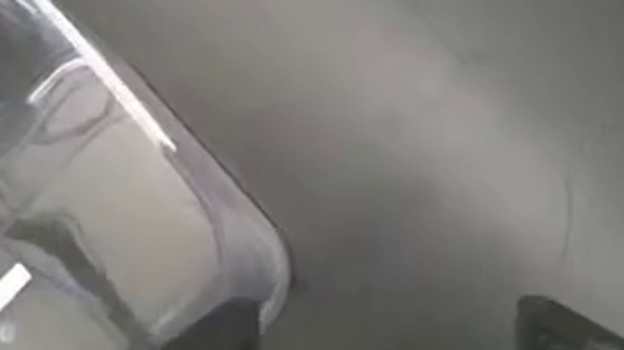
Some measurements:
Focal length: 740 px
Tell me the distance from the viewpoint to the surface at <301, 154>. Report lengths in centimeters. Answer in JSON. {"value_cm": 29}
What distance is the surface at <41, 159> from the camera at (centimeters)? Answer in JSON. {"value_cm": 32}
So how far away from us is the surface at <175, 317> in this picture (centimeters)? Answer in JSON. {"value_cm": 30}
